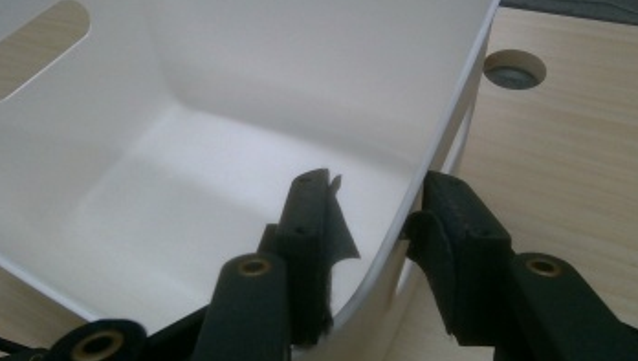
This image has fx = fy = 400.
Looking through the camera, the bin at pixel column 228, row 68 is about 29.4 cm away.
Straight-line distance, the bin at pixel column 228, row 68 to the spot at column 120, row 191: 11.7 cm.
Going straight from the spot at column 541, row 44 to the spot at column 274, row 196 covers 25.3 cm.
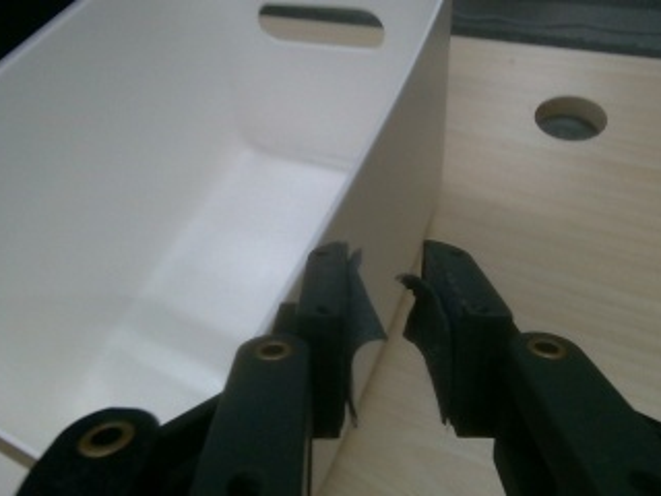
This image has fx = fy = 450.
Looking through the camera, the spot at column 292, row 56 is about 28.5 cm away.
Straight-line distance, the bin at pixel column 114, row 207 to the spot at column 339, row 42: 26.1 cm.
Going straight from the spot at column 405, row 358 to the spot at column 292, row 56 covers 19.7 cm.
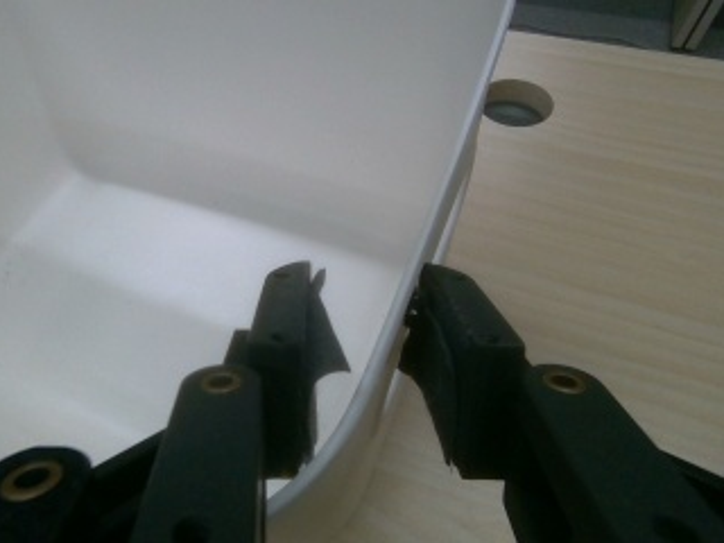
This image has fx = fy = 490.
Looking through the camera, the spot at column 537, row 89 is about 34.1 cm away.
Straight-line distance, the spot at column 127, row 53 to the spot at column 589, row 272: 26.4 cm.
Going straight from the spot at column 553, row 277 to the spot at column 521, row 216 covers 4.1 cm.
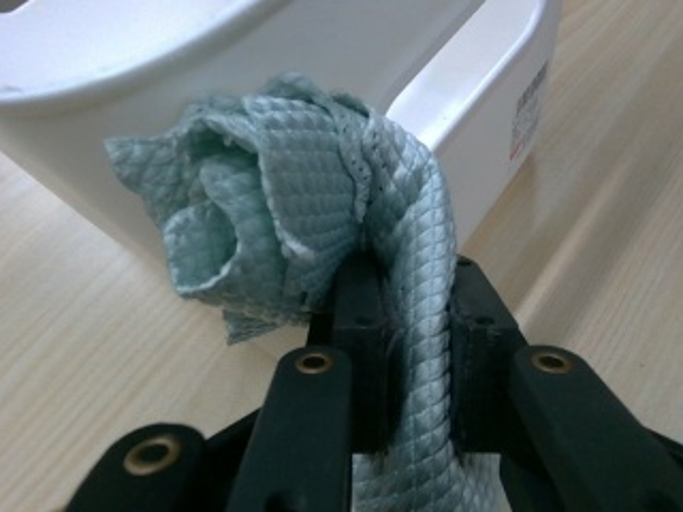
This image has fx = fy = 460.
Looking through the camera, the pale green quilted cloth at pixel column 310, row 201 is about 9.0 cm away.
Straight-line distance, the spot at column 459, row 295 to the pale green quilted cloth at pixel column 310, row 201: 3.3 cm.
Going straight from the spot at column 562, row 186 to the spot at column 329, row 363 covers 18.1 cm.
